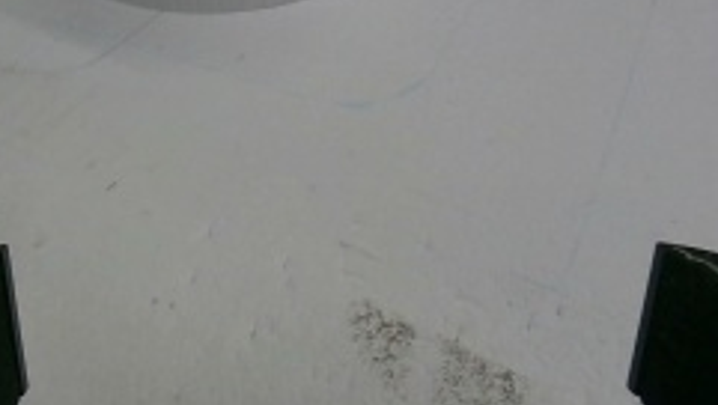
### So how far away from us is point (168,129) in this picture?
~24.1 centimeters

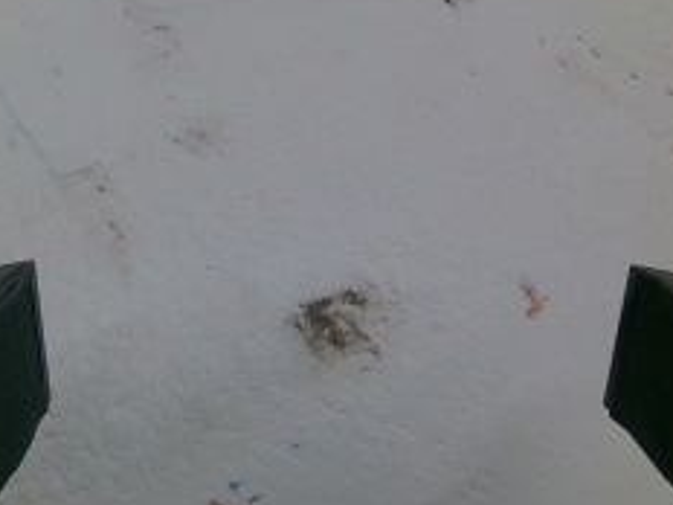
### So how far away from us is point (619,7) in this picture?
~28.0 centimeters

